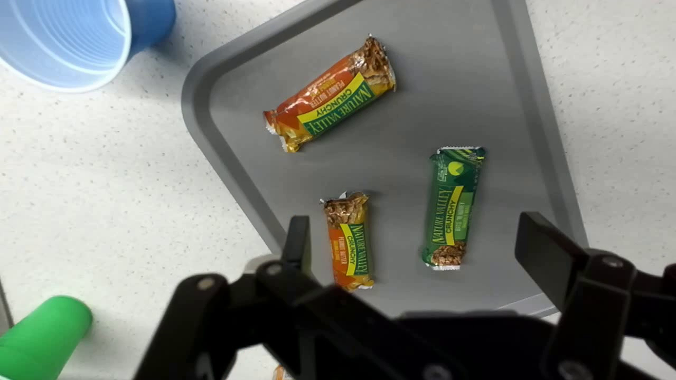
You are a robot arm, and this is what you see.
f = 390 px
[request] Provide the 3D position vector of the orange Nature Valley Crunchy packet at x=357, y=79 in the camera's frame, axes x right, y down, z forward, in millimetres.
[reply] (14, -89, 323)
